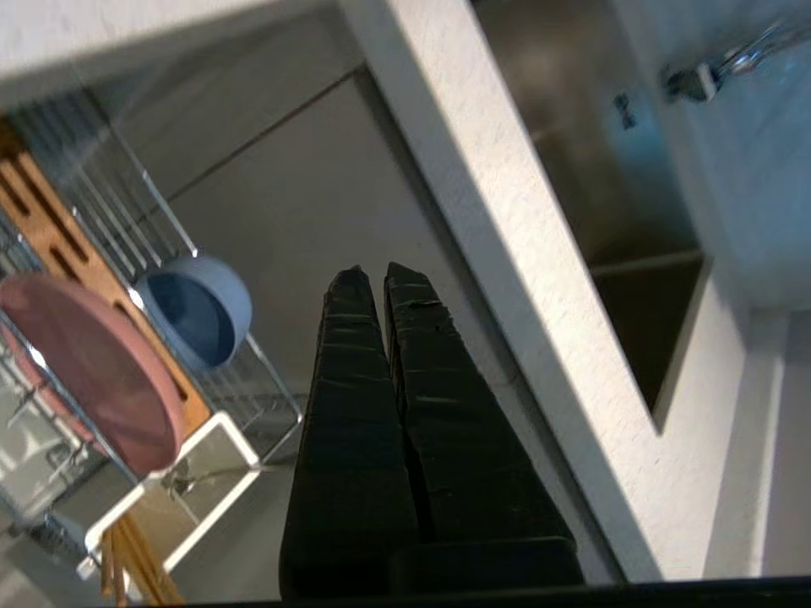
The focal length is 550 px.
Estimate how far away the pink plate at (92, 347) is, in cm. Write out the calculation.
Physical size ~ 17.5 cm
Endpoints: (33, 274), (177, 453)
Apparent size = sqrt((177 - 33)**2 + (453 - 274)**2) = 230 px
Depth = focal length * physical size / apparent size = 550 * 17.5 / 230 = 41.8 cm
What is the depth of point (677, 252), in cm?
83.4
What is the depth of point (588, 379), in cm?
46.1
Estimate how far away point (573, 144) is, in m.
0.850
